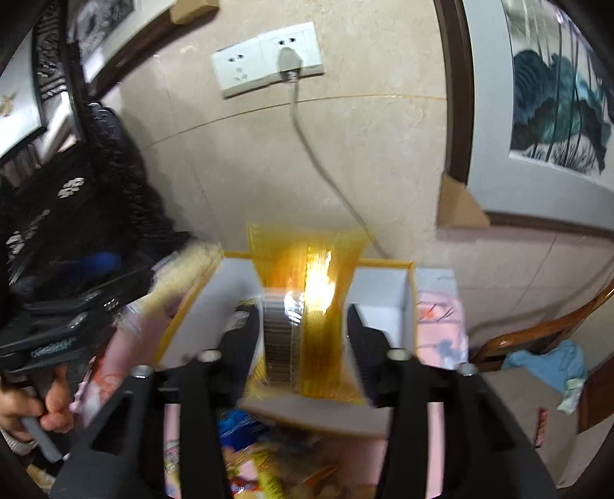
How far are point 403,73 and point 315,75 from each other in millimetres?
125

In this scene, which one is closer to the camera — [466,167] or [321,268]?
[321,268]

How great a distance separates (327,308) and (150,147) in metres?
0.55

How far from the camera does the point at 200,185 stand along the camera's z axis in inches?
18.31

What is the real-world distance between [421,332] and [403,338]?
3.9 centimetres

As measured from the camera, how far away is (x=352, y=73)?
25.5cm

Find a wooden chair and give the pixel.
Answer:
(537,334)

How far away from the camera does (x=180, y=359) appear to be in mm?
296

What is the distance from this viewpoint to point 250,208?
0.47 m

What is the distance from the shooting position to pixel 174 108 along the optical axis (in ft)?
1.13

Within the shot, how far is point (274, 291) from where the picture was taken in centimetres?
10.5

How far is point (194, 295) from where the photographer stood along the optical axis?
0.34 m

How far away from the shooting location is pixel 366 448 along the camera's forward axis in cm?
22.5

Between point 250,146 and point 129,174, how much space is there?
0.910 ft

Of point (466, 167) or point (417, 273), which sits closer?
point (466, 167)

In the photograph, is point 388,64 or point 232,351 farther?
point 388,64

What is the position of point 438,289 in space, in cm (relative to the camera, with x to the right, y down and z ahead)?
(25.6, 7.4, 39.8)

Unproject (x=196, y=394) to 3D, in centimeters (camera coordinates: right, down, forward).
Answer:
(-3.3, 4.4, 5.7)

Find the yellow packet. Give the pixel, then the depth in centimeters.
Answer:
(311,315), 10.2 centimeters
